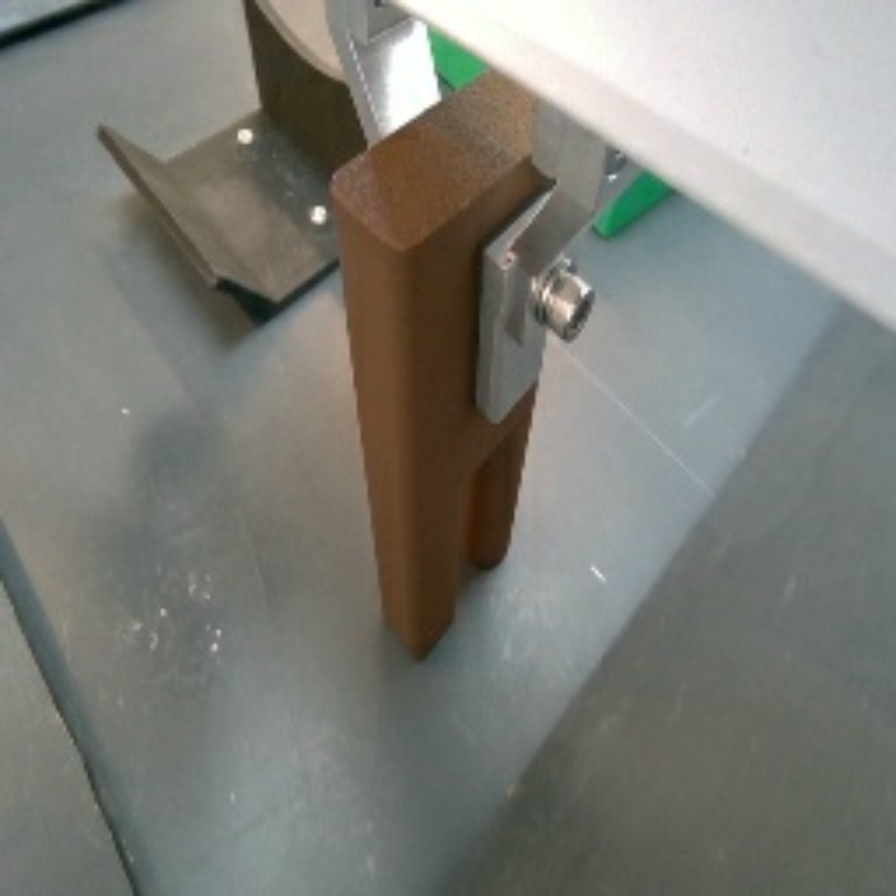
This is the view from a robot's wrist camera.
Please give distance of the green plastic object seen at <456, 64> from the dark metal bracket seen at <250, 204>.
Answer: 168 mm.
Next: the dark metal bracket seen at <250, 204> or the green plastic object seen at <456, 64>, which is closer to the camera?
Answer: The dark metal bracket.
